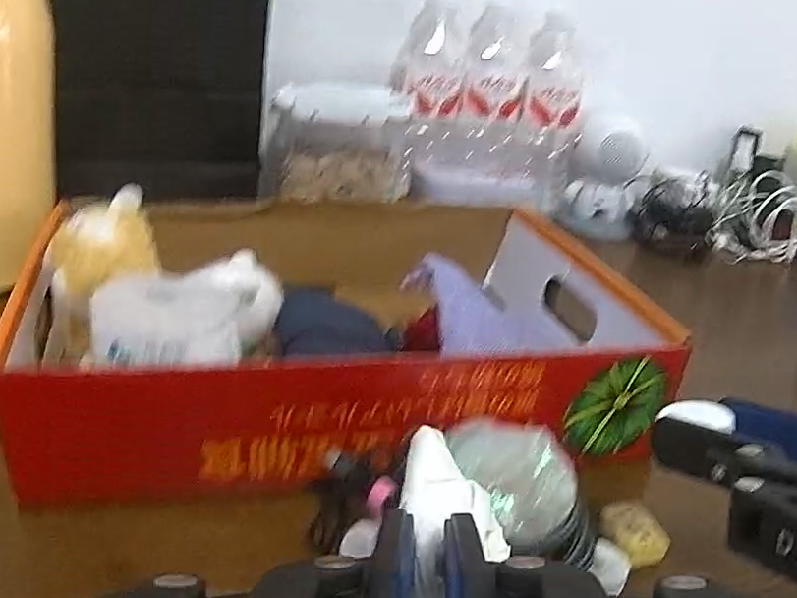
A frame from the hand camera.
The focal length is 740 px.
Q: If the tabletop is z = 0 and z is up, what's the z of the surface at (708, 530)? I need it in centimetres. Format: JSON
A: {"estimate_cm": 0.0}
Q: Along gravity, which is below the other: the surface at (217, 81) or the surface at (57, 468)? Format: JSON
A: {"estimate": "surface at (57, 468)"}
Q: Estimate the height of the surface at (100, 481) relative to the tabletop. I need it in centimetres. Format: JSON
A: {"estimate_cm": 1.6}
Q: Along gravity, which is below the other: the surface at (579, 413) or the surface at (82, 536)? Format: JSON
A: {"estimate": "surface at (82, 536)"}
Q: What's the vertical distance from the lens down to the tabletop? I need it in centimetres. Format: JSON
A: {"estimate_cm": 21.3}
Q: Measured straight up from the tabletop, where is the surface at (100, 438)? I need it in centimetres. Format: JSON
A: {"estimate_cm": 3.9}
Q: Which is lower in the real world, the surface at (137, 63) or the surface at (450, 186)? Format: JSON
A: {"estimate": "surface at (450, 186)"}
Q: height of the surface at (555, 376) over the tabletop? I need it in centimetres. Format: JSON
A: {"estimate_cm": 5.9}
